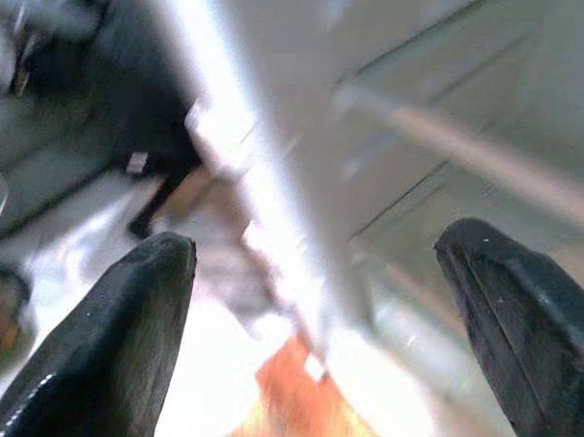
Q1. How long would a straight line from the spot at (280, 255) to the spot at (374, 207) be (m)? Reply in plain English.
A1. It comes to 0.105m.

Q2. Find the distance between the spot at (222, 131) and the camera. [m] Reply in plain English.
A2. Roughly 0.229m from the viewpoint.

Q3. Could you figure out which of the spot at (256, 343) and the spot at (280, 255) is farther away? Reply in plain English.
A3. Farther: the spot at (256, 343)

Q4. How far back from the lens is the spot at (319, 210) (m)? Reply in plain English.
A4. 0.332m or so.

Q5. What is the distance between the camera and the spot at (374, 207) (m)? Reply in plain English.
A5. Its depth is about 0.376m.

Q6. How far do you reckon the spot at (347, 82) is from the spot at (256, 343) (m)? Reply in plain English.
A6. About 0.651m apart.

